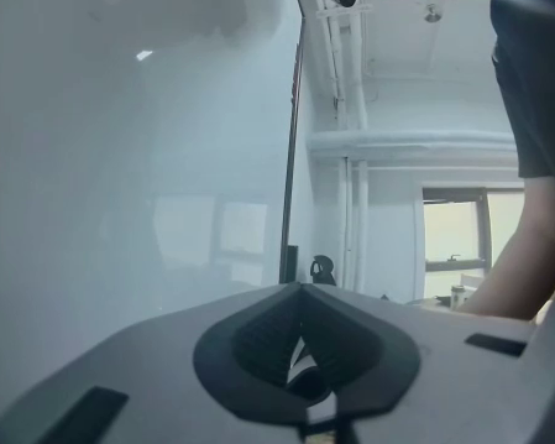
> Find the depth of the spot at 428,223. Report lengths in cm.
It's about 170.6 cm away.
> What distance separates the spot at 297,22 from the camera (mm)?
About 277 mm.
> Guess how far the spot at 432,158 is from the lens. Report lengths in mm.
Around 1522 mm.
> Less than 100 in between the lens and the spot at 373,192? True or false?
True.
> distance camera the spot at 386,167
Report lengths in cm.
Roughly 174.1 cm from the viewpoint.
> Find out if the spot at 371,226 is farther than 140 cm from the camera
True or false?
True.
